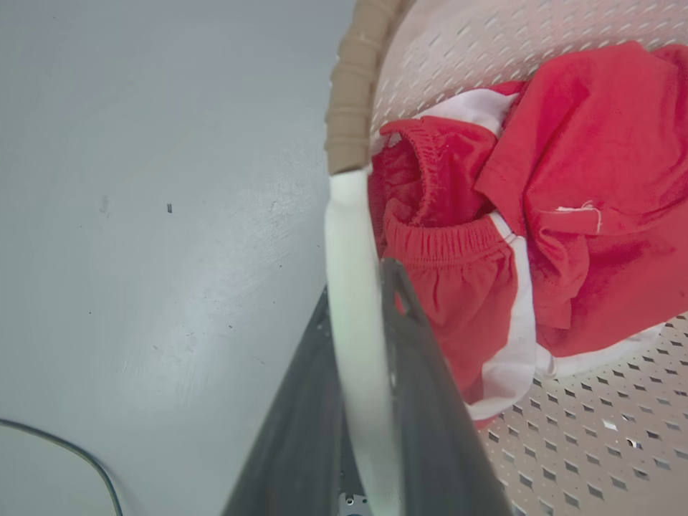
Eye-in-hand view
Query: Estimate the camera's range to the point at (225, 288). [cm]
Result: 43.2 cm
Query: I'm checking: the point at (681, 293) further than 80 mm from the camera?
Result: yes
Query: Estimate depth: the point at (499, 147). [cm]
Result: 19.3 cm
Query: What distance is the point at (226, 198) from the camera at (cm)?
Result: 41.5 cm
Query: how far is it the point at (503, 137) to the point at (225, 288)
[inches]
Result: 13.8 in
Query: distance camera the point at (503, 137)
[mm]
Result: 195 mm
